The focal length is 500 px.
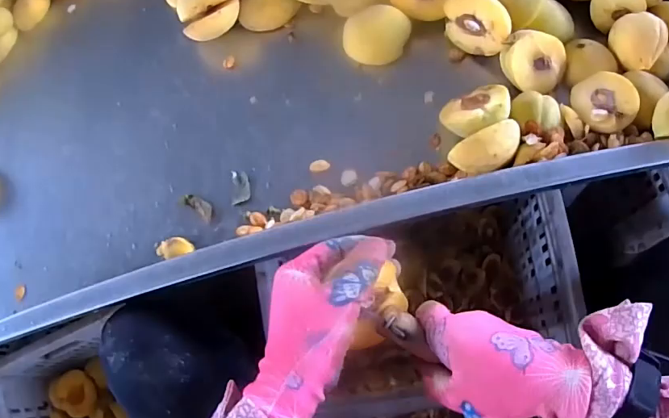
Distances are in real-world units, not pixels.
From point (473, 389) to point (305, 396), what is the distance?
10.6 cm

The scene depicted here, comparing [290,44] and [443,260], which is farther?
[443,260]

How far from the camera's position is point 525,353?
27.2cm

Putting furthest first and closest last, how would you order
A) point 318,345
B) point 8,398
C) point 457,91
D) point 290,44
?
point 8,398
point 290,44
point 457,91
point 318,345

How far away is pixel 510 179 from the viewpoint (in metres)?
0.378

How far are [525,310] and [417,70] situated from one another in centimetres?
41.3

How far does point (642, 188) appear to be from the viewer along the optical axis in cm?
65.0

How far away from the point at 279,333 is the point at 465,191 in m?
0.185

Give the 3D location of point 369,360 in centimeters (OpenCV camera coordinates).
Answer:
(5.0, 21.9, 69.6)

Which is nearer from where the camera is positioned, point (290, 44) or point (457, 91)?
point (457, 91)

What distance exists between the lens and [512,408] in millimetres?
268

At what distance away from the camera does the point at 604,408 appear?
9.36 inches

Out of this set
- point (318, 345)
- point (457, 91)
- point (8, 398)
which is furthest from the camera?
point (8, 398)

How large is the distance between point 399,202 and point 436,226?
43.5 centimetres

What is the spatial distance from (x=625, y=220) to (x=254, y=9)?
658mm

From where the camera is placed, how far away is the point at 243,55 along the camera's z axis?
536mm

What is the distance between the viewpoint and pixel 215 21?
1.664 ft

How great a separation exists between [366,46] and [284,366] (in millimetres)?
322

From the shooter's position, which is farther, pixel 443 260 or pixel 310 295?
pixel 443 260

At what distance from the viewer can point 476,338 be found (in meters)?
0.288

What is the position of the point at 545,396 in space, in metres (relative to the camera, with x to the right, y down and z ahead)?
(0.124, 0.107, 0.258)

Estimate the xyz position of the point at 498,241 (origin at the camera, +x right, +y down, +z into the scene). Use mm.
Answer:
(258, 47, 756)

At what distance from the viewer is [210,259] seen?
414 mm
